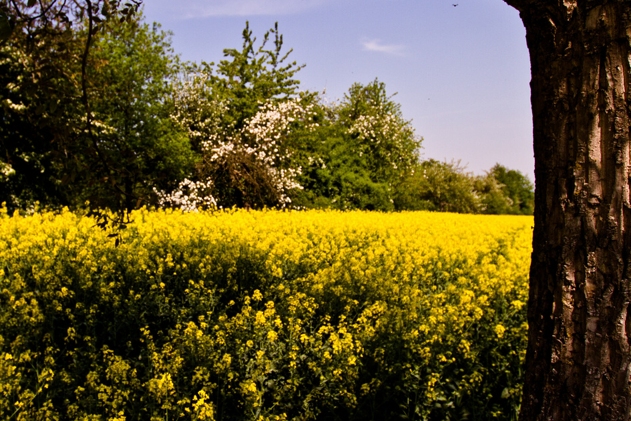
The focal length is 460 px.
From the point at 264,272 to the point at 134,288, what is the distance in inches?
53.4

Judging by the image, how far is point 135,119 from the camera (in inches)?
538

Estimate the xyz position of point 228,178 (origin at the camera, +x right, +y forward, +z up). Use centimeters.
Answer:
(-289, 1465, 106)

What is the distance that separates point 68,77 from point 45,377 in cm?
166

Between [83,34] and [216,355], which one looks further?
[83,34]

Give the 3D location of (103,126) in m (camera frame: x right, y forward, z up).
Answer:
(-5.70, 11.55, 2.25)

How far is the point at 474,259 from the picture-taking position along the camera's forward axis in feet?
21.5

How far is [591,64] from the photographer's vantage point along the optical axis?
1.60 m

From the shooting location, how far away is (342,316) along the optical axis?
343cm

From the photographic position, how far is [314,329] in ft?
12.9

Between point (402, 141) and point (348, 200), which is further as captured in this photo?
point (402, 141)

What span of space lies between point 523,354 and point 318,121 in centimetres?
2058

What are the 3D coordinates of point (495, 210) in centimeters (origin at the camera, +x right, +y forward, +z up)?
(1420, 4063, 13)

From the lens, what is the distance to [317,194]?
19.1 metres

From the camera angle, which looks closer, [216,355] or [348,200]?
[216,355]

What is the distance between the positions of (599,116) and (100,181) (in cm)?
247

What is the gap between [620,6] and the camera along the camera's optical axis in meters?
1.55

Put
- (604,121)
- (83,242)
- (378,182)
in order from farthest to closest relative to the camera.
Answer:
(378,182) → (83,242) → (604,121)

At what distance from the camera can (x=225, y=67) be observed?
1810 centimetres

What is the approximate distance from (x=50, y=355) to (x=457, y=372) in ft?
9.06

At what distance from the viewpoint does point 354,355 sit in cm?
298

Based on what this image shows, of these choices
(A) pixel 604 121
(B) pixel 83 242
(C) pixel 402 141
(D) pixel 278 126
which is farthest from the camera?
(C) pixel 402 141

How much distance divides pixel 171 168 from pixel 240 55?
6681 mm
